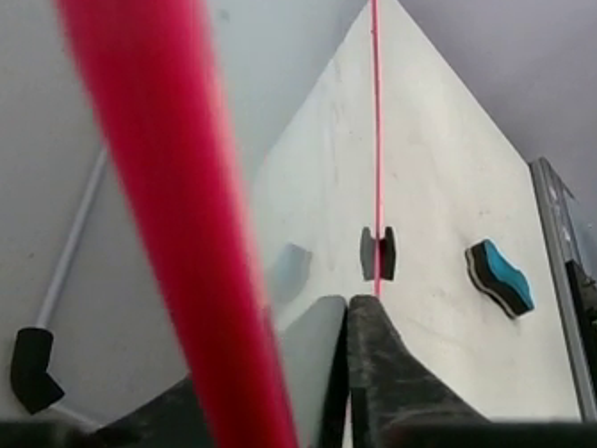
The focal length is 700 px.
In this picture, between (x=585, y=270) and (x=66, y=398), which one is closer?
(x=66, y=398)

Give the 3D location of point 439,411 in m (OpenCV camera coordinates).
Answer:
(0.017, 0.022, 0.082)

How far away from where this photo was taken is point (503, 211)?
2.263ft

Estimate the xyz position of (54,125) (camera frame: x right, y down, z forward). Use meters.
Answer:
(-0.094, -0.038, 0.278)

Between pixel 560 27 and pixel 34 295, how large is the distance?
2.439 feet

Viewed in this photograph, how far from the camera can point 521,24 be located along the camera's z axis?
0.811 metres

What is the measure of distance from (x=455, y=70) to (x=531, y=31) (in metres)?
0.101

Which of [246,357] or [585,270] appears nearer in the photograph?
[246,357]

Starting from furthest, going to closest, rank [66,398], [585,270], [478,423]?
[585,270], [66,398], [478,423]

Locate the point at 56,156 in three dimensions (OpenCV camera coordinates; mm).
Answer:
(-91, -25, 270)

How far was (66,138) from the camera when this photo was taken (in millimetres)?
280

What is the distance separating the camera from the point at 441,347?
17.46 inches

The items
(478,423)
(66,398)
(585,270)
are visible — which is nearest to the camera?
(478,423)

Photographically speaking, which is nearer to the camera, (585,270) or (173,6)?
(173,6)

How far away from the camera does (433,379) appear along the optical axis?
0.315 feet

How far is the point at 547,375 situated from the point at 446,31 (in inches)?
17.24

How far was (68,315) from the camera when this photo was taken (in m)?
0.241

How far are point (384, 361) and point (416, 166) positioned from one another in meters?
0.470

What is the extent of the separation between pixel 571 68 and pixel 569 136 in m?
0.102

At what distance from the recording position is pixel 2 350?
0.712 feet

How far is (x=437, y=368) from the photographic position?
42.6 cm

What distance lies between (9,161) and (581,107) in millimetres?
791

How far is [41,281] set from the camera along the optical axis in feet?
0.786
